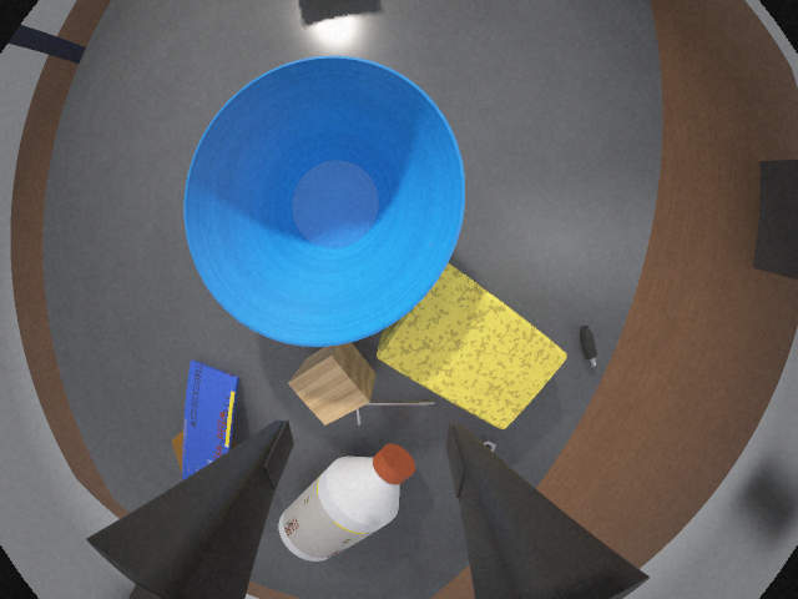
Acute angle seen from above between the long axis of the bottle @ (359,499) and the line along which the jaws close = 55°
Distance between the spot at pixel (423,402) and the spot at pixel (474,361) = 70 millimeters
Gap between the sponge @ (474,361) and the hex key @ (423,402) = 22 millimeters
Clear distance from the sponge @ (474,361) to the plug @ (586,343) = 31 millimeters
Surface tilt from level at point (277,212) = 52°
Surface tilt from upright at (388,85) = 32°
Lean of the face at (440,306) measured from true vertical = 90°
